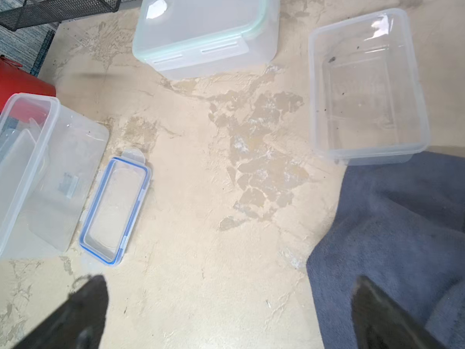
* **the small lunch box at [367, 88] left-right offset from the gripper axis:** 14.6 cm to the right
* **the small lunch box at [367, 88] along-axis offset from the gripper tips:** 21.5 cm
